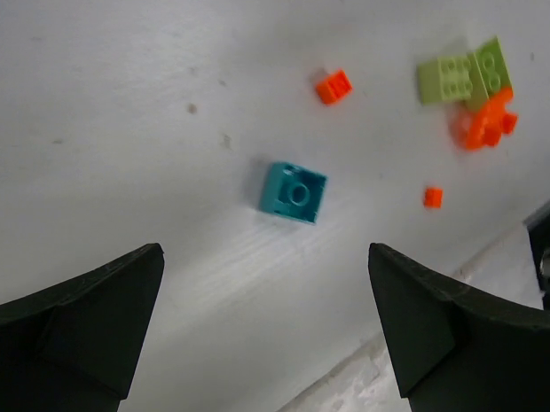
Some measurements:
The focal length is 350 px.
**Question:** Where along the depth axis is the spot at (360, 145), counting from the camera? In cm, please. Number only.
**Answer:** 24.9

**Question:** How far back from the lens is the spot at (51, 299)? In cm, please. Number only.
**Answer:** 8.7

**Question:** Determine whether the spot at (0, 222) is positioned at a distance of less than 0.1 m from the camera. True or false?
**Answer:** False

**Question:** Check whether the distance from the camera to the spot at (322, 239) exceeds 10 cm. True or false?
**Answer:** True

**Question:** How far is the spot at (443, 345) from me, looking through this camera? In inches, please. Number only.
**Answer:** 3.2

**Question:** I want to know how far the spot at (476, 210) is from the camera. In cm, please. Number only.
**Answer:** 30.5

